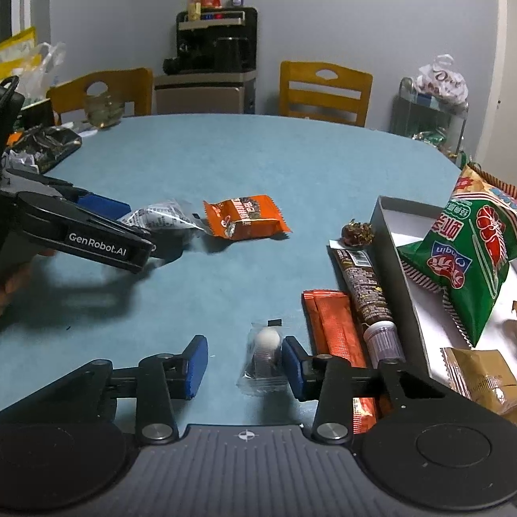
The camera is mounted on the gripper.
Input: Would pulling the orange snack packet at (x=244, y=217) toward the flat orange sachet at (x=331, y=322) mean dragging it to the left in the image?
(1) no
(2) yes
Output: 1
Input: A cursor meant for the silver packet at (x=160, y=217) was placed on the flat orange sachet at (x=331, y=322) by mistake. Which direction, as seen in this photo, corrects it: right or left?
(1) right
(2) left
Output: 2
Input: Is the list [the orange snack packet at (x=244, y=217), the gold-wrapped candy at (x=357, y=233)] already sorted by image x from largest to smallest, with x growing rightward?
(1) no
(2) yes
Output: 1
